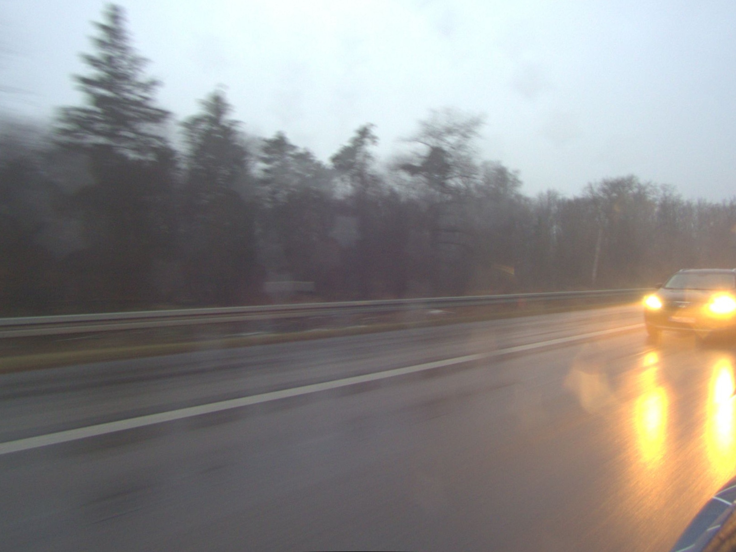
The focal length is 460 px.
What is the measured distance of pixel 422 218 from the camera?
137ft

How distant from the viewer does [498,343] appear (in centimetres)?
946

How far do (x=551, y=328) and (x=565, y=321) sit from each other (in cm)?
236

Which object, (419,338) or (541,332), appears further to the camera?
(541,332)

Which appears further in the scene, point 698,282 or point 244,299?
point 244,299

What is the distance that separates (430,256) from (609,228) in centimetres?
5252

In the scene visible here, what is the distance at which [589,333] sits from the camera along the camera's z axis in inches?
461

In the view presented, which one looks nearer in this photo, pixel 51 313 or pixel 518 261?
pixel 51 313

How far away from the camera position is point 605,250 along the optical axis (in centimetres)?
7868

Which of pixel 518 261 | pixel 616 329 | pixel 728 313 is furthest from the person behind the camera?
pixel 518 261

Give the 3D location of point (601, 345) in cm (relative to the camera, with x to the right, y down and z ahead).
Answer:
(488, 140, 964)

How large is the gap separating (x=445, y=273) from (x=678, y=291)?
26.6 m

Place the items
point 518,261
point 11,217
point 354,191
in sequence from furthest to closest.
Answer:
1. point 518,261
2. point 354,191
3. point 11,217

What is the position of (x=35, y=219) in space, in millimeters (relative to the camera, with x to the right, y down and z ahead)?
(-17234, -2809, 23353)

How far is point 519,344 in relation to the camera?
31.8ft

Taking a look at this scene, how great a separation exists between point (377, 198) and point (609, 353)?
30.2 m

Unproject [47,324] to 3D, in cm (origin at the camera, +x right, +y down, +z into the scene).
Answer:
(-543, 78, 765)

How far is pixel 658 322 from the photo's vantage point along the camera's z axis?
11.2 meters

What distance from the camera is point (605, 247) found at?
78.5 meters

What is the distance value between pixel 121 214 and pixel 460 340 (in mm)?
13362

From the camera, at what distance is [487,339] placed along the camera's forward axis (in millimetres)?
10343

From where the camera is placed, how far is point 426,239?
3624 centimetres

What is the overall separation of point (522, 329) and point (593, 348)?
305 centimetres
